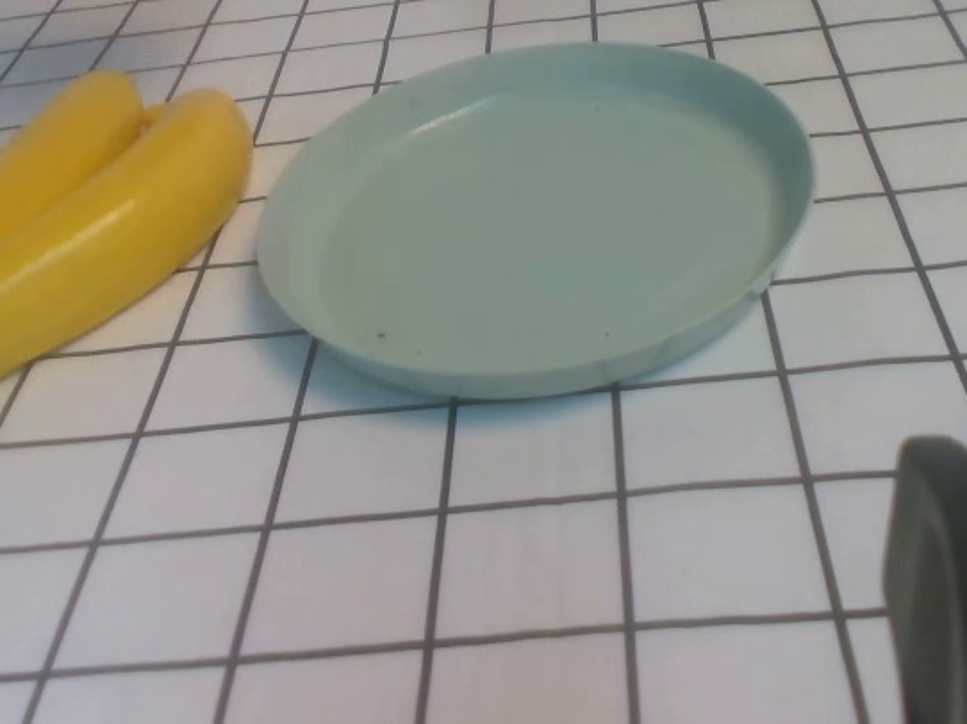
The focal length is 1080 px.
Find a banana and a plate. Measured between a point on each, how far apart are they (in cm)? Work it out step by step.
Banana: pixel (109, 241), depth ≈ 37.2 cm
Plate: pixel (541, 220), depth ≈ 39.5 cm
Difference in the image plane ≈ 14.7 cm
Depth difference = 39.5 - 37.2 = 2.3 cm
Total distance = sqrt(difference in the image plane^2 + depth difference^2) = sqrt(14.7^2 + 2.3^2) = 14.9 cm
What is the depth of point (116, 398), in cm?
36.0
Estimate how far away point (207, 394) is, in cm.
35.5
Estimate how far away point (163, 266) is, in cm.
39.3
